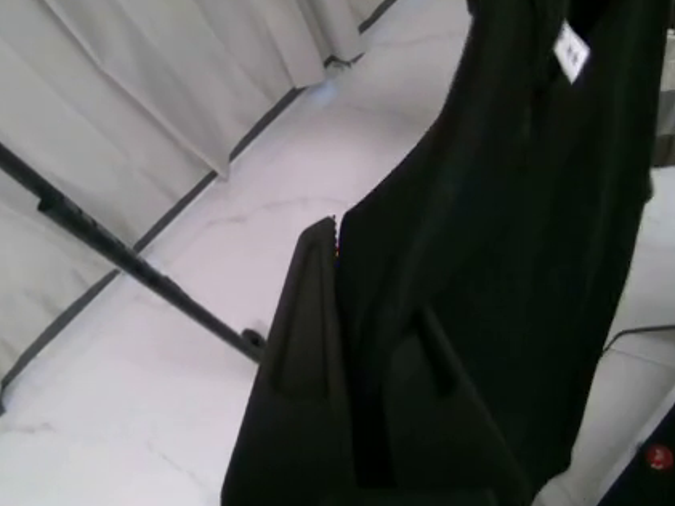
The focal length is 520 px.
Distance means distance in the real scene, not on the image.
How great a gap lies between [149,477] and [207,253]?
0.60 metres

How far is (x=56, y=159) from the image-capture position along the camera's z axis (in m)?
1.28

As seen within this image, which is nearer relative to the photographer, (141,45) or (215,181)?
(141,45)

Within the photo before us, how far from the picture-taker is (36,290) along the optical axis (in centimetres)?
141.3

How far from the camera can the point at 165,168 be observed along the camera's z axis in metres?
1.50

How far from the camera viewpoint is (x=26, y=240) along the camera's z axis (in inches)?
52.17

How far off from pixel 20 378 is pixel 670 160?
171.6 centimetres

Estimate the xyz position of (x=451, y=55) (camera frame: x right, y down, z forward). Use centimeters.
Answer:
(33.2, -58.1, 154.9)

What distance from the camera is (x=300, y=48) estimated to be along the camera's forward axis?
152.4cm

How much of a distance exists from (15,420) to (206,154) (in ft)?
2.99

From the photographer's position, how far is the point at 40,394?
138.4 cm

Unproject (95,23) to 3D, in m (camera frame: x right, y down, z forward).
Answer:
(-0.569, -0.543, 1.179)

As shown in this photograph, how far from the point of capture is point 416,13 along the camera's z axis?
1.68 metres

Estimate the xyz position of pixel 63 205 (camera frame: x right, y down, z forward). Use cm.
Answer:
(-31.2, -5.4, 57.1)

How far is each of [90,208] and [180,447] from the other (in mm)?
689

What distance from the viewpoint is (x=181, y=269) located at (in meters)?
1.46

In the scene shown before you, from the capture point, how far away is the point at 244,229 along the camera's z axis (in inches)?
57.73

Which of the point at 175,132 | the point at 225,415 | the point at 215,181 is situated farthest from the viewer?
the point at 215,181

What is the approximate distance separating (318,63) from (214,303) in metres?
0.78

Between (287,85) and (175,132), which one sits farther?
(287,85)

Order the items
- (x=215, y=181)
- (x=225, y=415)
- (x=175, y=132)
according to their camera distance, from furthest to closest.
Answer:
(x=215, y=181), (x=175, y=132), (x=225, y=415)

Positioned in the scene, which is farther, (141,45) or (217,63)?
(217,63)

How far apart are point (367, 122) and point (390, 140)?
0.10m
